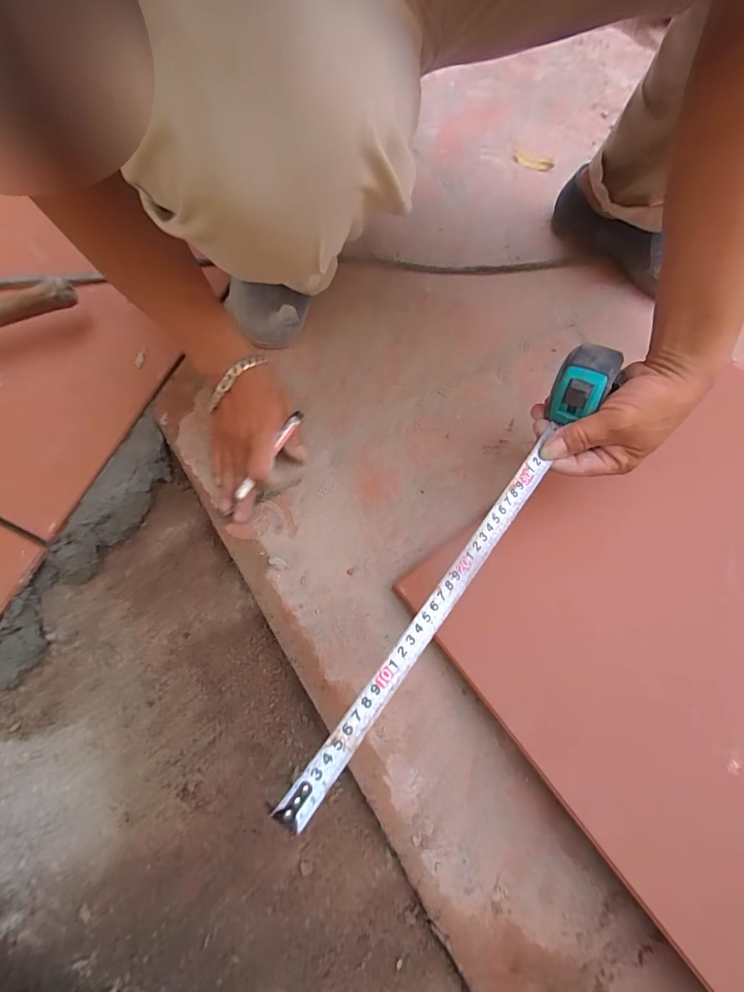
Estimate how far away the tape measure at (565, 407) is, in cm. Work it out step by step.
Opposite edges: (606, 346), (288, 826)
Physical span ~ 42.7 cm
Span in the image = sqrt((606 - 288)**2 + (826 - 346)**2) = 576 px
Focal length ~ 420 px
Distance = focal length * physical span / span in the image = 420 * 42.7 / 576 = 31.1 cm
